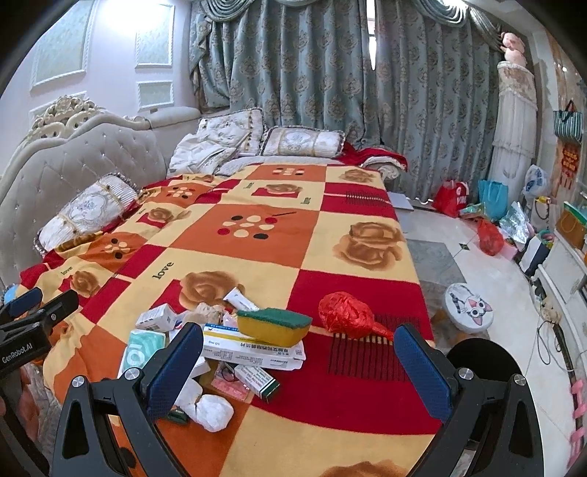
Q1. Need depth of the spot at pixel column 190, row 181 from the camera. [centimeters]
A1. 116.0cm.

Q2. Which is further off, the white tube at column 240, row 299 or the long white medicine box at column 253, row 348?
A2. The white tube.

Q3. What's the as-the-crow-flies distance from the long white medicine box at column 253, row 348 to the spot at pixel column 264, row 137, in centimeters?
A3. 194.3cm.

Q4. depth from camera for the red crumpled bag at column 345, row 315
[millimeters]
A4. 283mm.

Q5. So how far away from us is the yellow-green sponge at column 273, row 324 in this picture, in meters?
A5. 0.221m.

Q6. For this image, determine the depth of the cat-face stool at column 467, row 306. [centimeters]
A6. 71.5cm.

